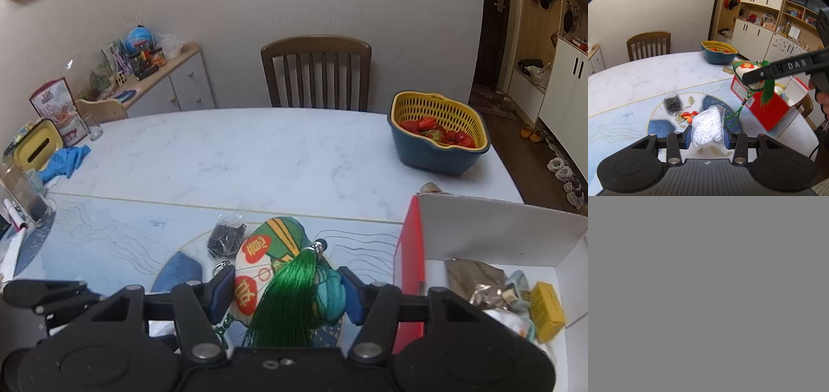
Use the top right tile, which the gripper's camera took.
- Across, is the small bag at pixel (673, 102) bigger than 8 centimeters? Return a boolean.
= False
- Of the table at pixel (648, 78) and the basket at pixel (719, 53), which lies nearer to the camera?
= table
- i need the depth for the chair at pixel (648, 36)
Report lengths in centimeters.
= 86.3
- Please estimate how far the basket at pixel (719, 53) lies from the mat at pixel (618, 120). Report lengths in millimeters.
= 455
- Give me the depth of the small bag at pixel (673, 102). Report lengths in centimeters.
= 27.9
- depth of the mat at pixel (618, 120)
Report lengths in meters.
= 0.240
